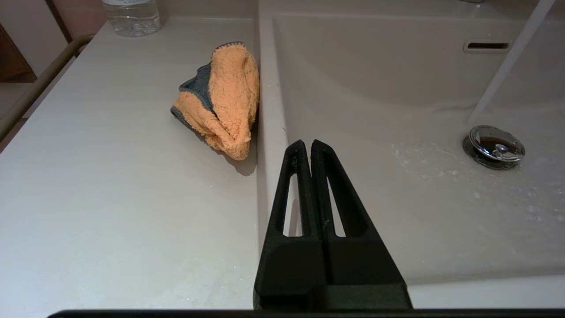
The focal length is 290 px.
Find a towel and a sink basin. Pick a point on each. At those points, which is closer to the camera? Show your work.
Towel: at (219, 100), depth: about 22.0 cm
Sink basin: at (375, 185), depth: about 29.7 cm
Depths: 22.0 < 29.7
Closer: towel
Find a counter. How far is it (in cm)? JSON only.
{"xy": [110, 185], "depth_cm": 23.5}
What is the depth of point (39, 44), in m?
0.485
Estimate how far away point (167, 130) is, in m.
0.281
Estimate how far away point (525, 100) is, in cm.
40.2
